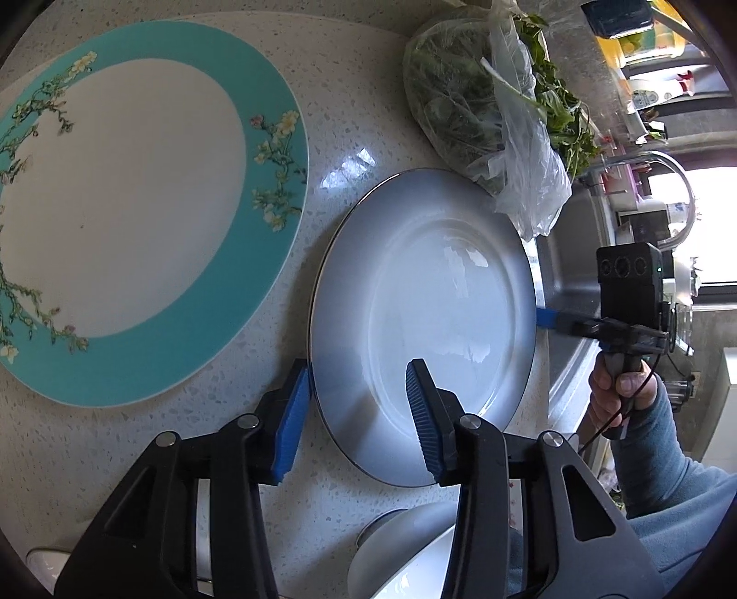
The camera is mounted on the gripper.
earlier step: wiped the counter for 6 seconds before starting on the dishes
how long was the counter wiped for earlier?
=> it was wiped for 6 seconds.
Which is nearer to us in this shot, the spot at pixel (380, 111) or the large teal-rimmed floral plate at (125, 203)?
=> the large teal-rimmed floral plate at (125, 203)
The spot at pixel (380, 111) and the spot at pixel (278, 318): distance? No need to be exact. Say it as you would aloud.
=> one hundred forty-six millimetres
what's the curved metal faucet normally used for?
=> running water into the sink
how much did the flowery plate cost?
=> i can't tell its price from a photo.
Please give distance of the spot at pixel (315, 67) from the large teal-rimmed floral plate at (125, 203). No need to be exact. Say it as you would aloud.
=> one hundred thirty-five millimetres
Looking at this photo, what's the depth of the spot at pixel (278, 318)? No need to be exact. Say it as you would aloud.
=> one hundred thirty-one millimetres
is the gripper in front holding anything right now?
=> no, its jaws are open at the edge of the plain pale plate and not closed on anything.
